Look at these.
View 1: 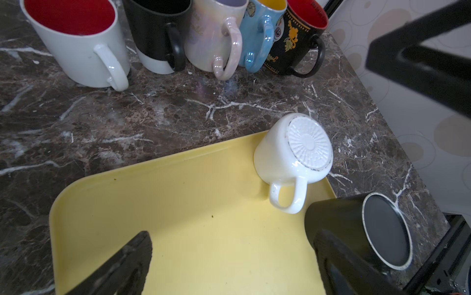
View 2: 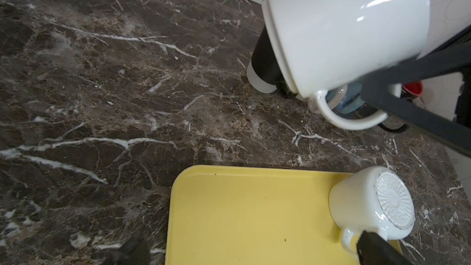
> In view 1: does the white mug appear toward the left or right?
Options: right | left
left
